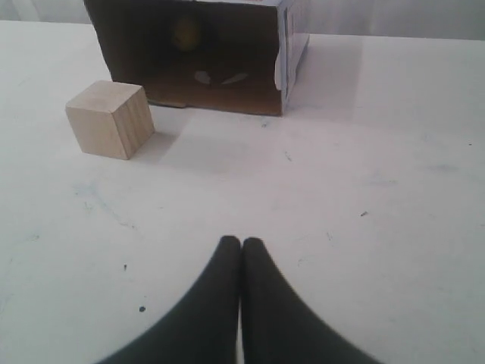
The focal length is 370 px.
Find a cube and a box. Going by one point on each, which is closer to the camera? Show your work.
Cube: at (113, 117), depth ≈ 37.9 cm
Box: at (289, 47), depth ≈ 45.6 cm
Depths: 37.9 < 45.6
Answer: cube
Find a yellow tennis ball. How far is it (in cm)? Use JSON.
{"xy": [185, 32], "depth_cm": 61.3}
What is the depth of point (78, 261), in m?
0.31
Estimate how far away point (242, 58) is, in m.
0.61
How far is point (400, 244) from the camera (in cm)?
30.3
